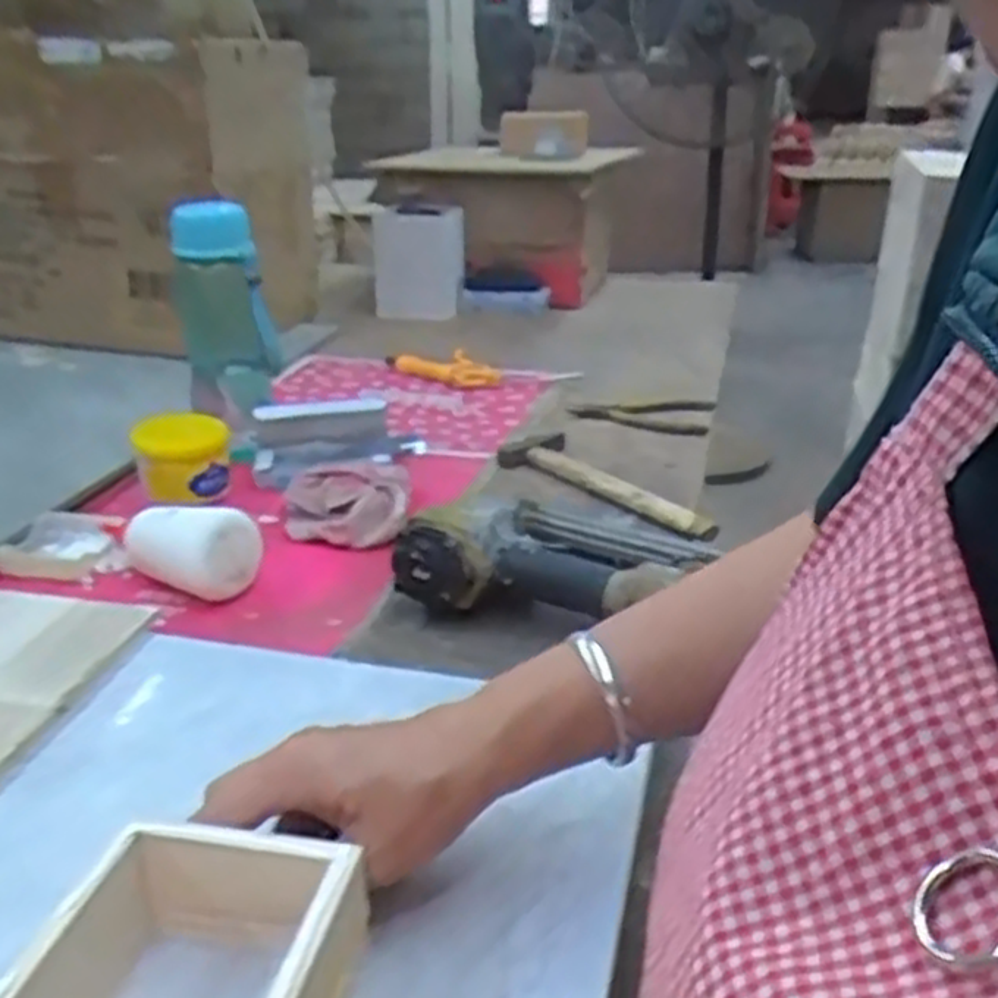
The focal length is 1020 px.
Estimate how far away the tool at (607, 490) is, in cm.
89.0
